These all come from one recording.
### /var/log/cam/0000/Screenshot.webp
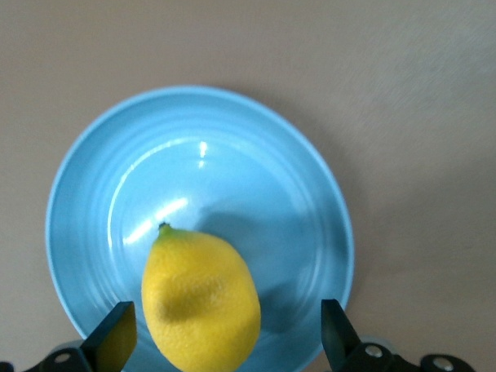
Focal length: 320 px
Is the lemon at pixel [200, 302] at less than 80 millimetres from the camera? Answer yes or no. No
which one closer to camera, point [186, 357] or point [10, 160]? For point [186, 357] versus point [10, 160], closer to the camera is point [186, 357].
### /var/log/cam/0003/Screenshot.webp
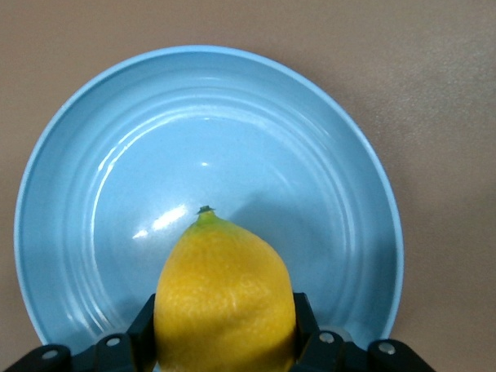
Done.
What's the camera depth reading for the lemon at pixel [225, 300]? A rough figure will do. The camera sees the lemon at pixel [225, 300] at a depth of 112 millimetres.
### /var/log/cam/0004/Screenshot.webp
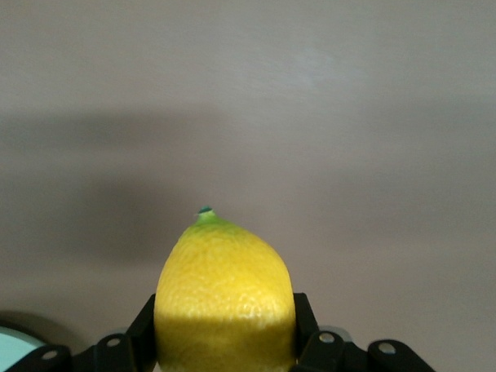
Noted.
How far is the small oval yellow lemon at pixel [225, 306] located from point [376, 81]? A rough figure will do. The small oval yellow lemon at pixel [225, 306] and point [376, 81] are 270 millimetres apart.
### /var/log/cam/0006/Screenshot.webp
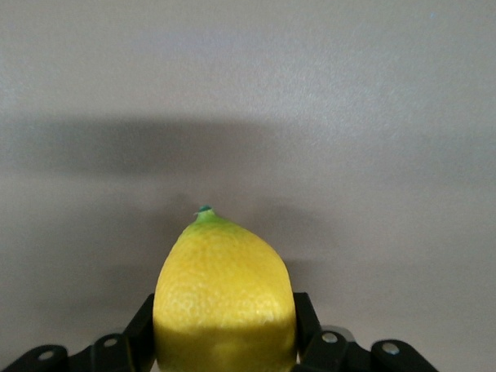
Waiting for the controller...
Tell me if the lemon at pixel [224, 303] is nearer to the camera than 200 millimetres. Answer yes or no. Yes
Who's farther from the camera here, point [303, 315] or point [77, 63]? As for point [303, 315] and point [77, 63], the farther away is point [77, 63].
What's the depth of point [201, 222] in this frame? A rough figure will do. The range from the camera to point [201, 222] is 145 millimetres.
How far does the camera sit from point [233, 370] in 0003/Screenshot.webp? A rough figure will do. Point [233, 370] in 0003/Screenshot.webp sits 109 millimetres from the camera.
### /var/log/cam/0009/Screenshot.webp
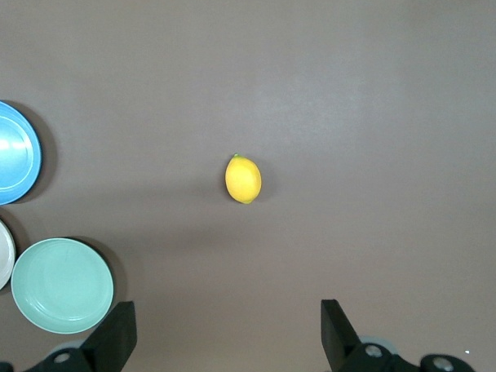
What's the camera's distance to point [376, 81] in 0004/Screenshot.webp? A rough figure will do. Along the camera's viewing axis, point [376, 81] in 0004/Screenshot.webp is 302 millimetres out.
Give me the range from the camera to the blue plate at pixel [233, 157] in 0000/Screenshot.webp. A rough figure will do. In camera coordinates, the blue plate at pixel [233, 157] in 0000/Screenshot.webp has a depth of 196 millimetres.
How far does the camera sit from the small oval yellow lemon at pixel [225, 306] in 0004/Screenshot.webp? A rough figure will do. Relative to the camera, the small oval yellow lemon at pixel [225, 306] in 0004/Screenshot.webp sits at a depth of 116 millimetres.
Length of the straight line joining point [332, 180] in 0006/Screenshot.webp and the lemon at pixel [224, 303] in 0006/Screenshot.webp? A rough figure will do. The lemon at pixel [224, 303] in 0006/Screenshot.webp lies at a distance from point [332, 180] in 0006/Screenshot.webp of about 91 millimetres.
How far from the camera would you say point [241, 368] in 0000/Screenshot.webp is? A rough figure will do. The distance between the camera and point [241, 368] in 0000/Screenshot.webp comes out to 209 millimetres.
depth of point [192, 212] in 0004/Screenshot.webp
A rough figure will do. Point [192, 212] in 0004/Screenshot.webp lies at roughly 316 millimetres from the camera.
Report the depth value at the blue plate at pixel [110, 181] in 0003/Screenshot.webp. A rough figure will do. The depth of the blue plate at pixel [110, 181] in 0003/Screenshot.webp is 179 millimetres.
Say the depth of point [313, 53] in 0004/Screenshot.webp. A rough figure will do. The camera sees point [313, 53] in 0004/Screenshot.webp at a depth of 288 millimetres.
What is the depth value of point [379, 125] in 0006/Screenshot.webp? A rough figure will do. The camera sees point [379, 125] in 0006/Screenshot.webp at a depth of 167 millimetres.
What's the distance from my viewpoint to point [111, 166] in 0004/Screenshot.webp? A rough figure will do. Point [111, 166] in 0004/Screenshot.webp lies at roughly 294 millimetres from the camera.
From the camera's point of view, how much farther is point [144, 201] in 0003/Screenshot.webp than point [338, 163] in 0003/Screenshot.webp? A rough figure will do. Along the optical axis, point [144, 201] in 0003/Screenshot.webp lies beyond point [338, 163] in 0003/Screenshot.webp by 32 millimetres.
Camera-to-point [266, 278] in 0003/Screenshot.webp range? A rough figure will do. Measured from the camera, point [266, 278] in 0003/Screenshot.webp is 122 millimetres away.
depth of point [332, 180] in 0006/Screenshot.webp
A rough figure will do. The depth of point [332, 180] in 0006/Screenshot.webp is 173 millimetres.
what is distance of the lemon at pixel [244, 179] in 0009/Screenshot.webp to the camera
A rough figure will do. The lemon at pixel [244, 179] in 0009/Screenshot.webp is at a depth of 556 millimetres.
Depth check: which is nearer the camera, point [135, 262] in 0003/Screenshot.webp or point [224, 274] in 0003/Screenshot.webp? Between point [135, 262] in 0003/Screenshot.webp and point [224, 274] in 0003/Screenshot.webp, the one closer to the camera is point [224, 274] in 0003/Screenshot.webp.
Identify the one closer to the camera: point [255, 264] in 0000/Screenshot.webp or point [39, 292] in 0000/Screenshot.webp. Between point [255, 264] in 0000/Screenshot.webp and point [39, 292] in 0000/Screenshot.webp, the one that comes first in depth is point [255, 264] in 0000/Screenshot.webp.
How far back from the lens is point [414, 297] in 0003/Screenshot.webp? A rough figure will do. Point [414, 297] in 0003/Screenshot.webp appears at a camera distance of 158 millimetres.
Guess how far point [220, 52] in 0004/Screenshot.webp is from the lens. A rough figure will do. The camera is separated from point [220, 52] in 0004/Screenshot.webp by 278 millimetres.
